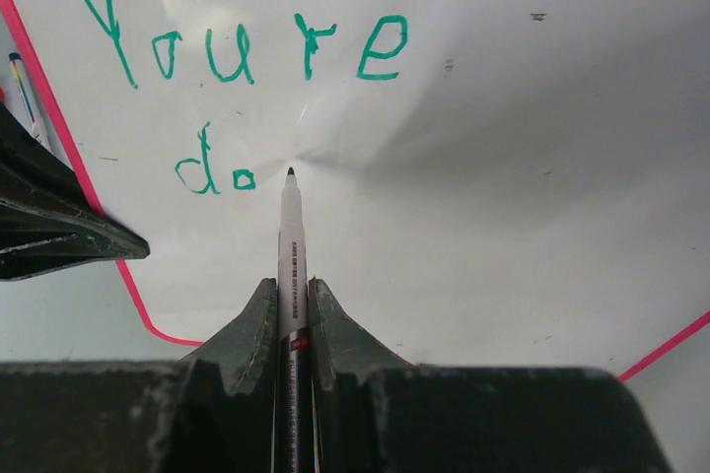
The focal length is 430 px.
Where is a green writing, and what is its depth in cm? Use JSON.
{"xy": [367, 49], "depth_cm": 15.2}
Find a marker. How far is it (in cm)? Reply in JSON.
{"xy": [294, 411], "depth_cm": 10.0}
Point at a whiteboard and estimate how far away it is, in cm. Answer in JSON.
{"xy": [485, 125], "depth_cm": 16.8}
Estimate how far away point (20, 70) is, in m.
0.363
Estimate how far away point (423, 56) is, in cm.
15.1
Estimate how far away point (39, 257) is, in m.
0.233
